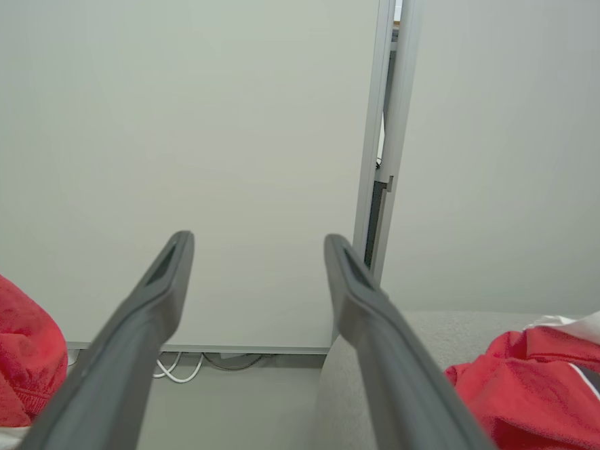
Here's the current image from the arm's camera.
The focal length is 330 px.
How far off is the point at (x=83, y=57) from whoever took this picture? I need it in cm. 57cm
Which is farther from the spot the photo was taken from, the jersey at (x=575, y=390) or the point at (x=275, y=412)? the point at (x=275, y=412)
Report the depth value at the point at (x=140, y=118). I need it in cm. 61cm
Compute the depth of the point at (x=41, y=142) in camera coordinates. I need it in cm. 60cm
what is distance of the point at (x=598, y=196) to the camera
I need it in cm. 74cm
From the camera, how far is the point at (x=262, y=218)? I need it in cm. 70cm
How far is the point at (x=529, y=94) from where the picture was taken? I need it in cm. 66cm
dist the jersey at (x=575, y=390) to the point at (x=275, y=412)? I need it in cm. 61cm
